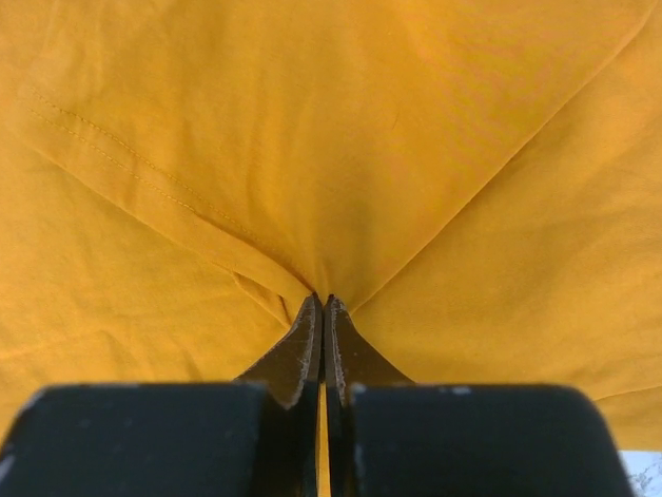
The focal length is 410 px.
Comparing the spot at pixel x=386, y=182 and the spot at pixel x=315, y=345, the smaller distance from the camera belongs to the spot at pixel x=315, y=345.
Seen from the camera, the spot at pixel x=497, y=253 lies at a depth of 0.164 m.
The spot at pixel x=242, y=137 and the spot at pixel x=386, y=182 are 0.058 m apart.
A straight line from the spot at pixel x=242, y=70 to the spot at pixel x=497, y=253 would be 0.122 m long.
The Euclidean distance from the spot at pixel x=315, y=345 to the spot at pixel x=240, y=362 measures 0.085 m.
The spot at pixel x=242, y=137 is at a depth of 0.160 m.
